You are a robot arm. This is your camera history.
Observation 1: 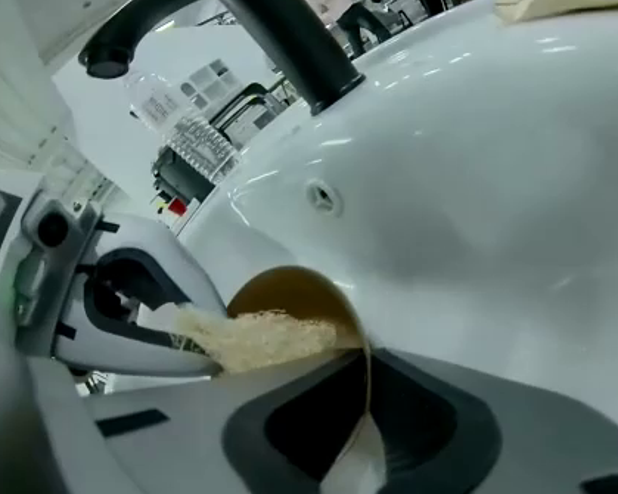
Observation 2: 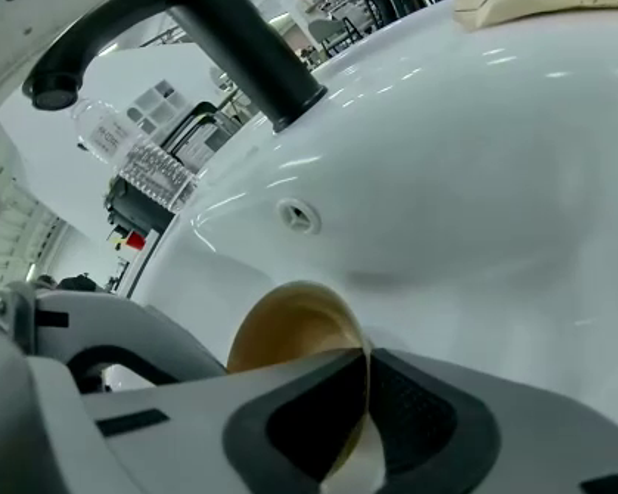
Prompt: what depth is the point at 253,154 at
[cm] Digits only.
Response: 17.2

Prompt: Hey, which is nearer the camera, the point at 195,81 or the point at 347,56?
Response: point at 347,56

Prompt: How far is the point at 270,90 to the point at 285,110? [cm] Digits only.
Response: 1.6

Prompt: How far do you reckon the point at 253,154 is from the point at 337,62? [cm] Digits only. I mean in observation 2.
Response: 9.3

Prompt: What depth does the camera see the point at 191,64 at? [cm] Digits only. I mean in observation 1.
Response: 290.6

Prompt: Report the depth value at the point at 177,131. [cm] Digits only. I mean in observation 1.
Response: 29.3

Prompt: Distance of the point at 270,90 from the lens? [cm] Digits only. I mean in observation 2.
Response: 12.3

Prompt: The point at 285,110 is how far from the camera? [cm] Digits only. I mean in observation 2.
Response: 13.1

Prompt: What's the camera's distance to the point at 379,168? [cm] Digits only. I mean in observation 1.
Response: 10.4

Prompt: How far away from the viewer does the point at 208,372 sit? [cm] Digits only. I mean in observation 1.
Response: 11.1

